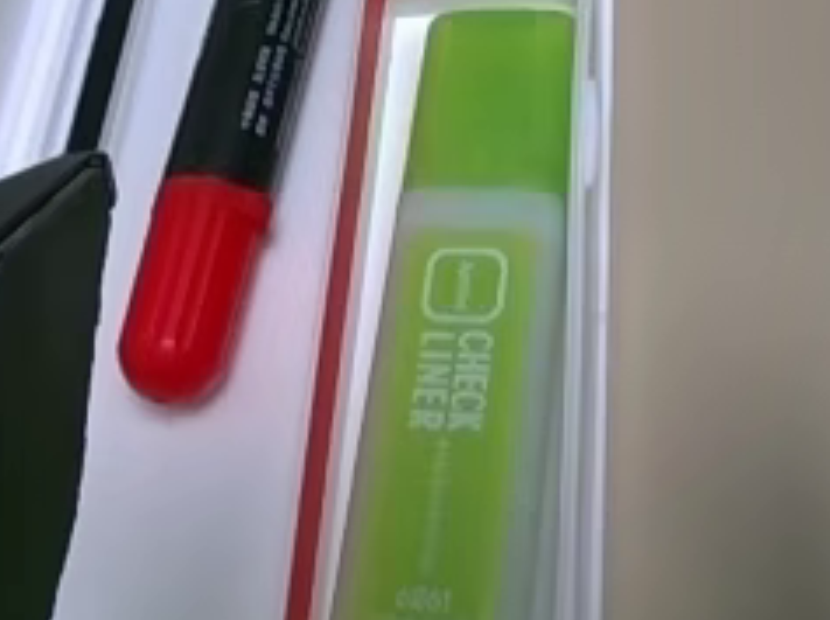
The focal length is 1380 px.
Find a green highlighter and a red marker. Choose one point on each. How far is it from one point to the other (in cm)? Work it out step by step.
Green highlighter: pixel (467, 380), depth ≈ 18.5 cm
Red marker: pixel (246, 85), depth ≈ 21.8 cm
Offset in the image plane ≈ 5.3 cm
Depth offset = 21.8 - 18.5 = 3.3 cm
Distance = √(offset in the image plane² + depth offset²) = √(5.3² + 3.3²) = 6.2 cm
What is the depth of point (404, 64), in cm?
23.2
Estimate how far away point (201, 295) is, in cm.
20.3
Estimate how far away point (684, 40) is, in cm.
22.7
